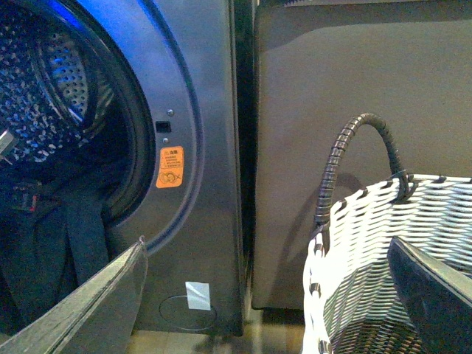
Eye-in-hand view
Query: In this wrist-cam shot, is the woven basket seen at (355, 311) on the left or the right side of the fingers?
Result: I'm going with right.
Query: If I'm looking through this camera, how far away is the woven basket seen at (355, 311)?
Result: Maybe 41.2cm.
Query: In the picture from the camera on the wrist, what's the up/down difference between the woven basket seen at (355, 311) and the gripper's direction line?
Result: It's 29.7cm down.
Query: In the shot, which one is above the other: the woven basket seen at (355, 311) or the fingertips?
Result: The fingertips appear above the woven basket seen at (355, 311) in the shot.
